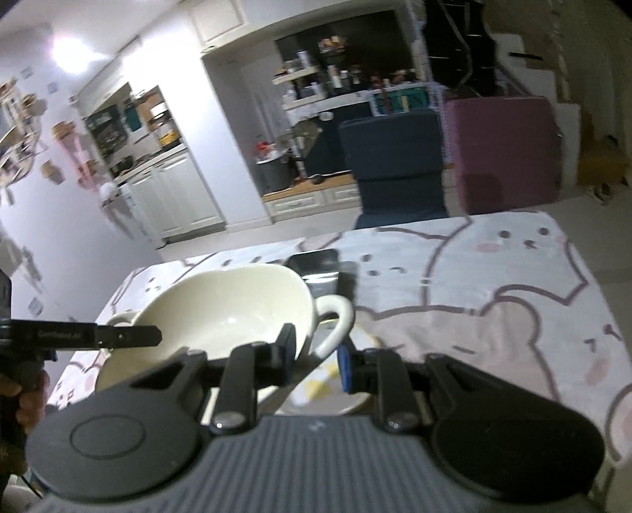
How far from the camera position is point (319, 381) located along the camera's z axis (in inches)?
15.13

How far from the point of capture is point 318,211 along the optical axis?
2.318 metres

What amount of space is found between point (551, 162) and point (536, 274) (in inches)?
71.14

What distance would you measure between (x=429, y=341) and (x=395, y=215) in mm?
908

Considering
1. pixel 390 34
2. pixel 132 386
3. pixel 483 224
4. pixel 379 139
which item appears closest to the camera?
pixel 132 386

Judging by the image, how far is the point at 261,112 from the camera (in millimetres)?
2253

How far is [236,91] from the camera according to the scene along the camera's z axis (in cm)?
201.6

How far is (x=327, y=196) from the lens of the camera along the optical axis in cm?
221.9

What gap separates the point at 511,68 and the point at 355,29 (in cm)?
114.5

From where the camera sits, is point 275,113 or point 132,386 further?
point 275,113

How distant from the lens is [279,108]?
2212 mm

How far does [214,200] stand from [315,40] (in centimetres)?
159.5

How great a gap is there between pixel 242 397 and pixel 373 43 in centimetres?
239.0

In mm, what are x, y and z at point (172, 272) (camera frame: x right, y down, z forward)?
(-404, 11, 765)

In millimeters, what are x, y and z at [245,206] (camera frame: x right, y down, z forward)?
(-597, -534, 2414)

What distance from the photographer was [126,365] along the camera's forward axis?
177 mm

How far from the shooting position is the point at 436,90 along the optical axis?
1492mm

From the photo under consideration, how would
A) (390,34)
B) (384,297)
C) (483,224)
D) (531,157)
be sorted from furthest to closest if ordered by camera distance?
1. (390,34)
2. (531,157)
3. (483,224)
4. (384,297)

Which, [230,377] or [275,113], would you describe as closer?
[230,377]

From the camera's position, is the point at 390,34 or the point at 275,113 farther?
the point at 275,113

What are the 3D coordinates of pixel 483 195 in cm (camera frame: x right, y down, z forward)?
(109.3, -47.8, 166.1)

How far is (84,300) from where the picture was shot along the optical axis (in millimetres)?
932

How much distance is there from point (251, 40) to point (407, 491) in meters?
2.383
